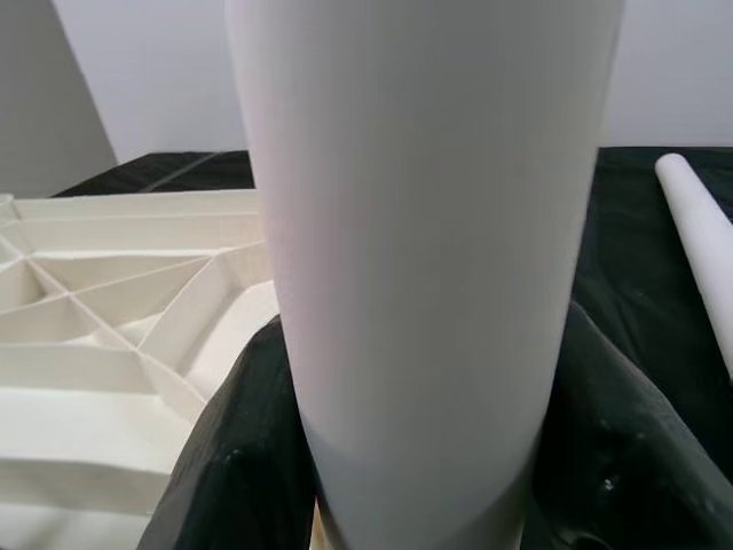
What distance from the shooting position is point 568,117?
55 mm

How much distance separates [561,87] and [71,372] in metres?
0.291

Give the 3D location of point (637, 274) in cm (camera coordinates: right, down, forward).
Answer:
(20.3, 0.4, 34.7)

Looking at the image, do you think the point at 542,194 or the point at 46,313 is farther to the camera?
the point at 46,313

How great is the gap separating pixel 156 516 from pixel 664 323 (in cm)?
32.0

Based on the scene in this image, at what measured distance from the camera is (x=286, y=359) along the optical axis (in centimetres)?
6.6

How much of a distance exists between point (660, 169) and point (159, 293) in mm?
474

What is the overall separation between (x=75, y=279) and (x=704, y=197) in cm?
49.3

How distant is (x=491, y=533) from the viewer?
6.3 centimetres

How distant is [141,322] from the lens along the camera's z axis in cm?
30.3

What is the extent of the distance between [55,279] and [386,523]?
13.96 inches

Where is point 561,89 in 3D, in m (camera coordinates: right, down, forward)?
(0.023, -0.021, 0.053)

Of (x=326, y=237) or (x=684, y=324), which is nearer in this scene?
(x=326, y=237)

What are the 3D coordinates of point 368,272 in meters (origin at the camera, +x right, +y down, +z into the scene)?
(0.000, 0.000, 0.053)

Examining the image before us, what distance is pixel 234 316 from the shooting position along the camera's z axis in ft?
0.996

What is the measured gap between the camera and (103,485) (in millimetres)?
206

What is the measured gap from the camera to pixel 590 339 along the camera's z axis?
65 millimetres

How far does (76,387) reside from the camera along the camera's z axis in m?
0.258

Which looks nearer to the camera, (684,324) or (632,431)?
(632,431)

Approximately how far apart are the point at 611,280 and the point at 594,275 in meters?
0.011

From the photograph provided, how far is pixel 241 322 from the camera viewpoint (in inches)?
11.74
